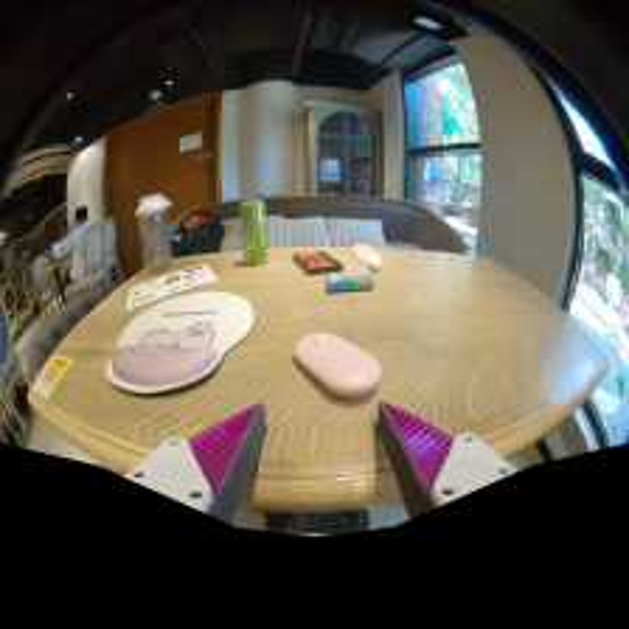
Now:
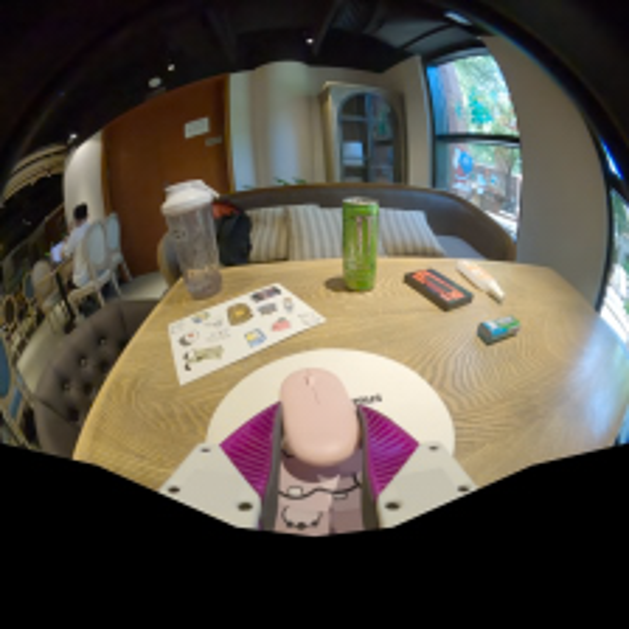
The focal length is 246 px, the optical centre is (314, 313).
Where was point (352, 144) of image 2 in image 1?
[329, 161]
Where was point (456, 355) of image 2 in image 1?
[291, 297]
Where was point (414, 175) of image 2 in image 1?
[388, 189]
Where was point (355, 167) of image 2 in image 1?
[331, 182]
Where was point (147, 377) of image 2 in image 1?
[110, 309]
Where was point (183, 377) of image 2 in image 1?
[128, 307]
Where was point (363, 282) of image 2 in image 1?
[255, 258]
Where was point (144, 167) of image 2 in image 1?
[141, 176]
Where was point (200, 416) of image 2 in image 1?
[127, 321]
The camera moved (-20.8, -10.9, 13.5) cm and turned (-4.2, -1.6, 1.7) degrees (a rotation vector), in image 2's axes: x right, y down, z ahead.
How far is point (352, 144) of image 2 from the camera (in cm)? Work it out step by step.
Match in image 1: (329, 161)
Lens distortion: too large to triangulate
Depth by eye ~ 199.1 cm
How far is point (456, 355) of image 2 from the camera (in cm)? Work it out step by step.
Match in image 1: (291, 297)
Lens distortion: too large to triangulate
Depth by eye ~ 27.2 cm
